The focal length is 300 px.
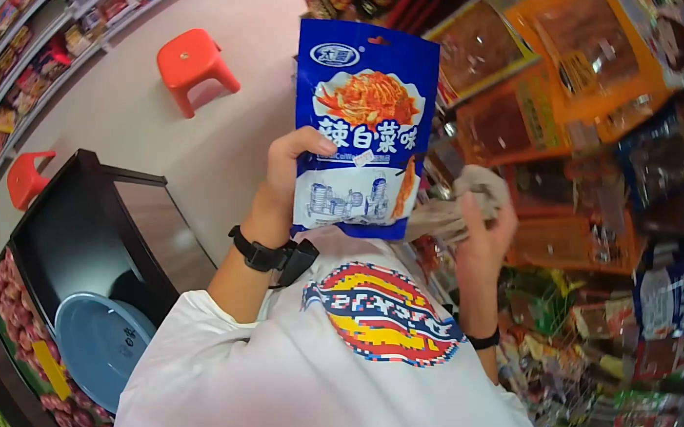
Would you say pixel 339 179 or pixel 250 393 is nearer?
pixel 250 393

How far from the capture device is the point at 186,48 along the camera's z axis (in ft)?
3.737

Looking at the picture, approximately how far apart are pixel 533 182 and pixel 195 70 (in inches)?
55.77

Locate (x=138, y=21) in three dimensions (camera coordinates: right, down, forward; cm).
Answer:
(-131.1, -124.8, 130.6)

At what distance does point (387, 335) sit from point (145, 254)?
0.909 m

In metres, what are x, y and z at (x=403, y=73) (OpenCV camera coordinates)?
(0.068, -0.148, 0.290)

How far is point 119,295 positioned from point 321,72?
976mm

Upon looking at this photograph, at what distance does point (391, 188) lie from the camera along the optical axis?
342 mm

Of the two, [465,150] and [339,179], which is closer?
[339,179]

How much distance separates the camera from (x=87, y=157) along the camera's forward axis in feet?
2.345

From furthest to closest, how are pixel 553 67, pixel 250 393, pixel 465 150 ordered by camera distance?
pixel 465 150 → pixel 553 67 → pixel 250 393

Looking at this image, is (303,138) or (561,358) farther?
(561,358)

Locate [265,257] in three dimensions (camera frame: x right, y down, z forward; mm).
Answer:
(-94, 56, 361)

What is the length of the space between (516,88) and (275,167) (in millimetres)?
478

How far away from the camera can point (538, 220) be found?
55.6 cm

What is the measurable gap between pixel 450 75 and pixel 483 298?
47.8cm

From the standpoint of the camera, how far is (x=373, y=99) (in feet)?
0.937

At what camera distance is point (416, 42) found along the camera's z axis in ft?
0.925

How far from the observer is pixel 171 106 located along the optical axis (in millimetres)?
1486

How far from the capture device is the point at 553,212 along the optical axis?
51.9 cm

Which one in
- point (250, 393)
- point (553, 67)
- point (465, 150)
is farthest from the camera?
point (465, 150)

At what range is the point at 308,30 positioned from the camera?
9.99 inches

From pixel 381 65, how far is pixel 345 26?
0.180 ft
